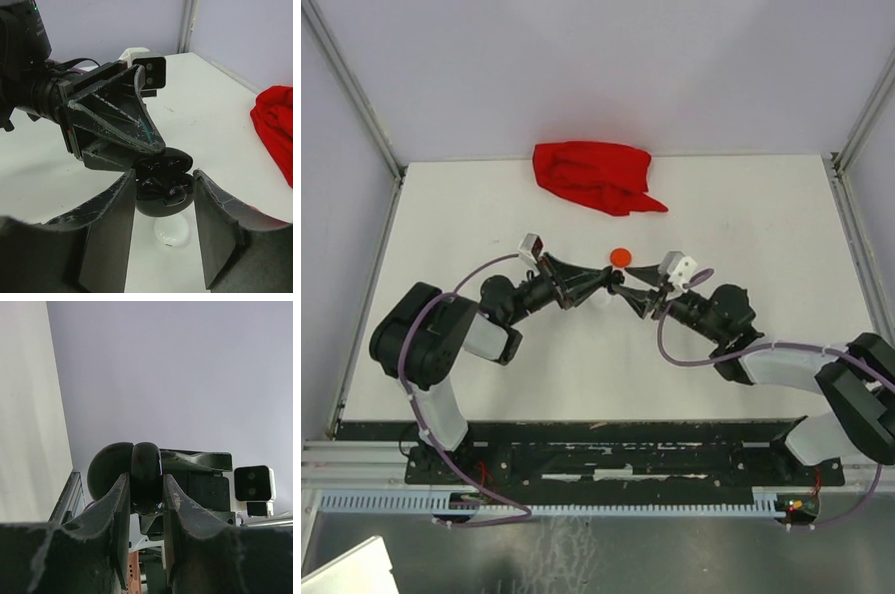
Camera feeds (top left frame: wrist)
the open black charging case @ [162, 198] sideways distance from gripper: 0.2 cm to the left
